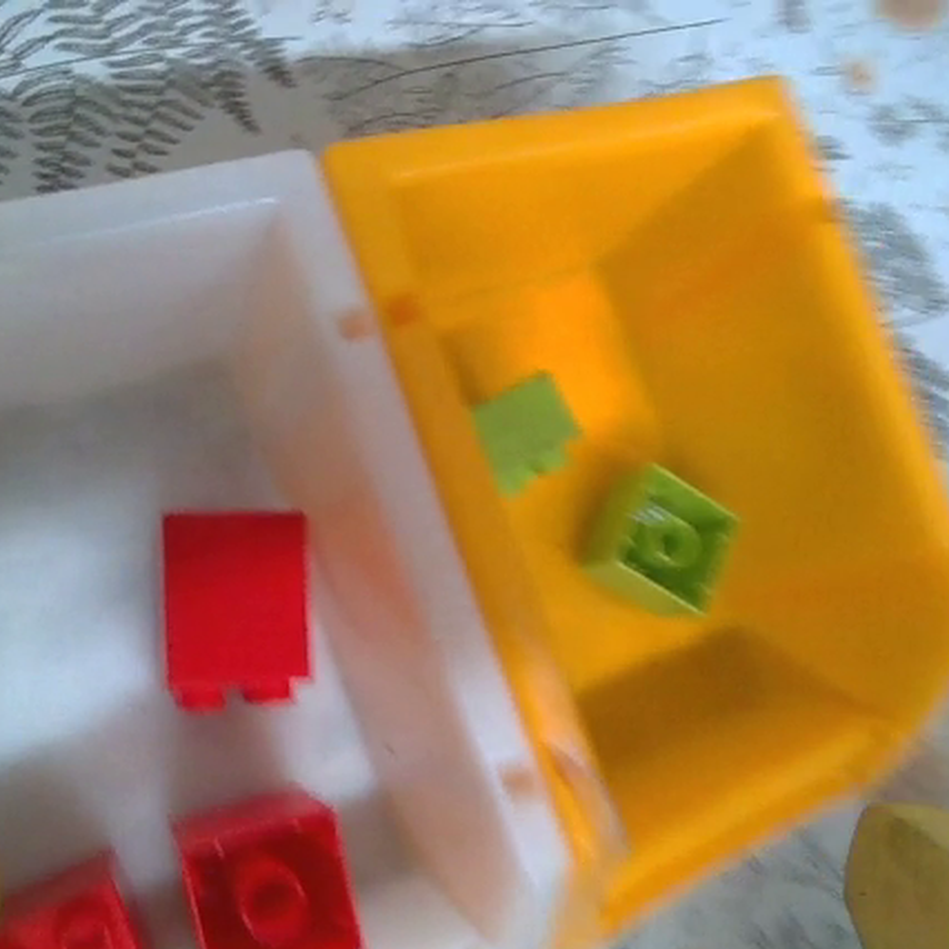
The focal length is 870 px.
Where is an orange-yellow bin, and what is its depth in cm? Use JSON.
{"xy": [796, 334], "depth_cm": 21.1}
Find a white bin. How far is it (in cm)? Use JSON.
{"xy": [41, 290], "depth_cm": 15.6}
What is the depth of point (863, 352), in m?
0.20
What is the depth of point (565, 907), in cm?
17.0
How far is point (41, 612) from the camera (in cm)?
20.6
